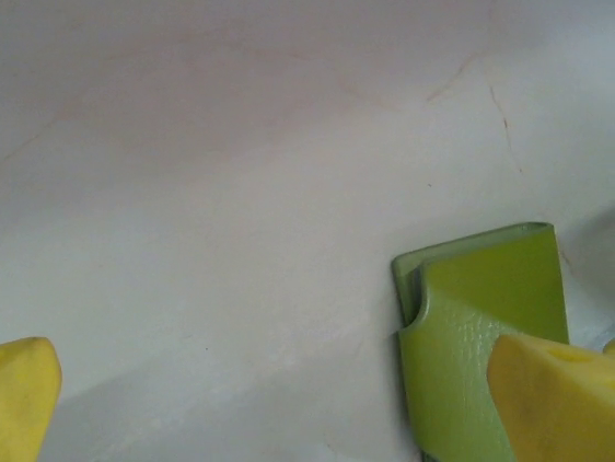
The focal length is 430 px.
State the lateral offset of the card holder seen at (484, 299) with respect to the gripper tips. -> Right by 90 mm
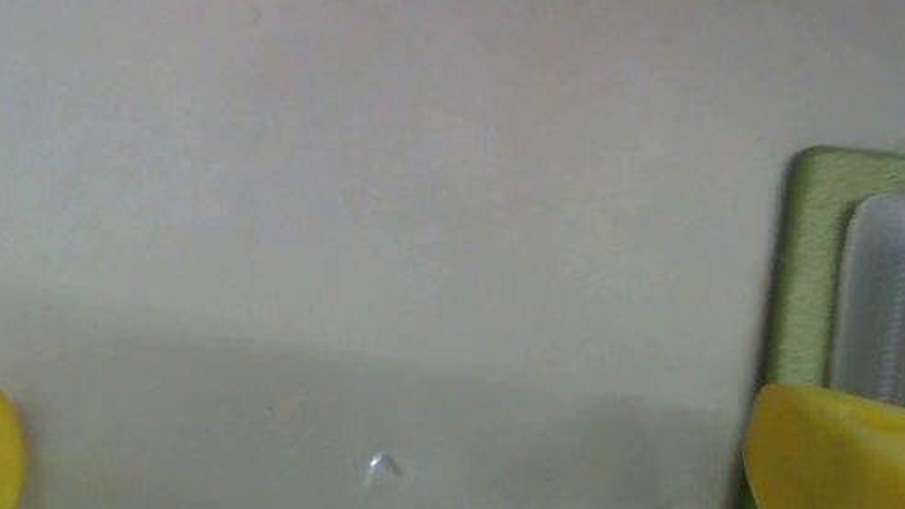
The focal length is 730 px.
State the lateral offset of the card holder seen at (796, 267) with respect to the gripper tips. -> Right by 61 mm
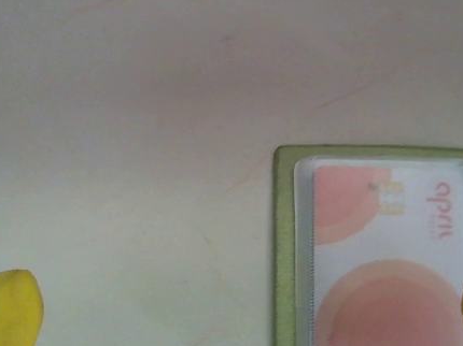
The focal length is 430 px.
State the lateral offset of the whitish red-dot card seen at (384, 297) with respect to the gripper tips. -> Right by 46 mm
